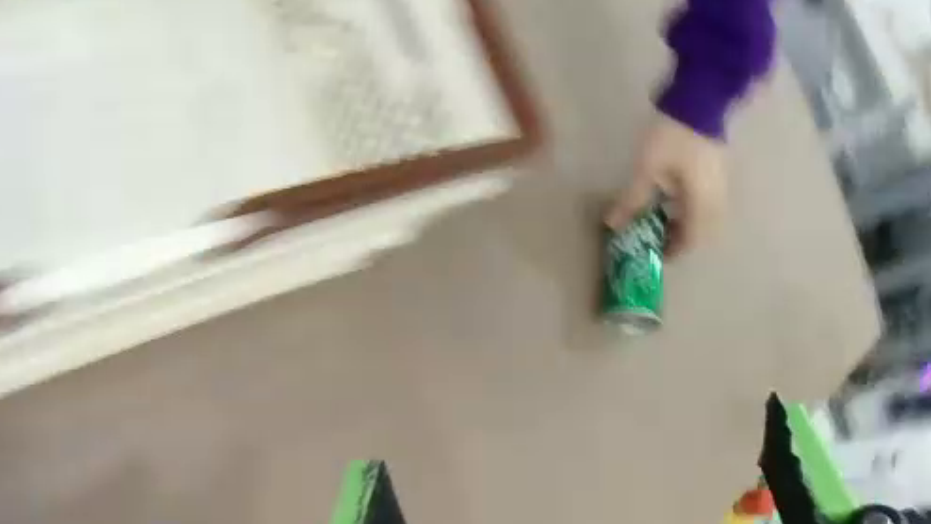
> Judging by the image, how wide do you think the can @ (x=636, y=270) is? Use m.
0.048 meters
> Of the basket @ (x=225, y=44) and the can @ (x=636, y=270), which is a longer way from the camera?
the can
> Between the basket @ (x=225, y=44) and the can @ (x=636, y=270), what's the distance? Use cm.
35.5 centimeters
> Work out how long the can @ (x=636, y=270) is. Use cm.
9.3 centimeters
